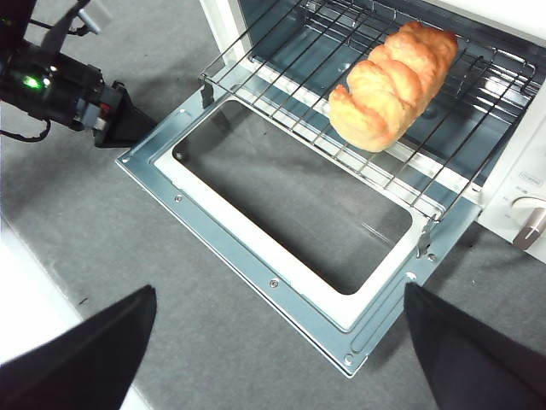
In its own camera frame, must the tool tip rise or drop to point straight at the rack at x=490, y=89? -> Up.
In its own camera frame, must the tool tip rise or drop to point straight at the bread? -> Up.
Which way is the bread from the fingertips, left or right, and how far? Measure in inches. -> Right 3.0 inches.
Is the gripper more to the left than the rack is? True or false? -> True.
The gripper needs to line up with the oven; what side-to-side move does that take? Measure in inches. -> Right 1.8 inches.
